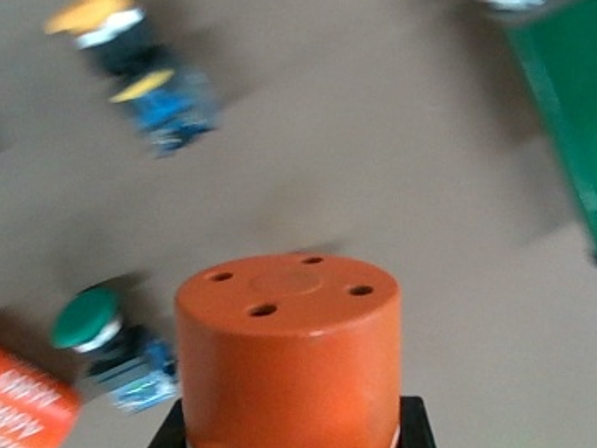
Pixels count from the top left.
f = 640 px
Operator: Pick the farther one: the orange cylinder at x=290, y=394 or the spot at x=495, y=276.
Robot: spot at x=495, y=276
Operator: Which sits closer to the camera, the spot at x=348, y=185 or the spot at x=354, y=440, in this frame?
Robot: spot at x=354, y=440
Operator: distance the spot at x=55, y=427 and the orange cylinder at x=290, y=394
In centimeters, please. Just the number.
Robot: 32.6
